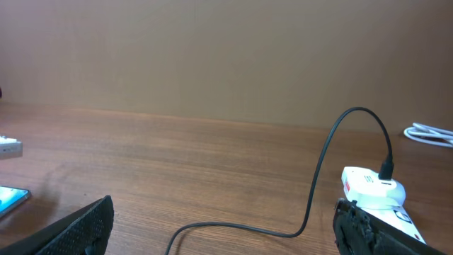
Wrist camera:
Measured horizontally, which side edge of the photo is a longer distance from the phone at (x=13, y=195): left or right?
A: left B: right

B: right

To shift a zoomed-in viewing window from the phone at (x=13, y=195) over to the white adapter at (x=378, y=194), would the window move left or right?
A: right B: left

A: right

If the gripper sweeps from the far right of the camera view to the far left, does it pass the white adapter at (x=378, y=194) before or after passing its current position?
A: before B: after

A: before

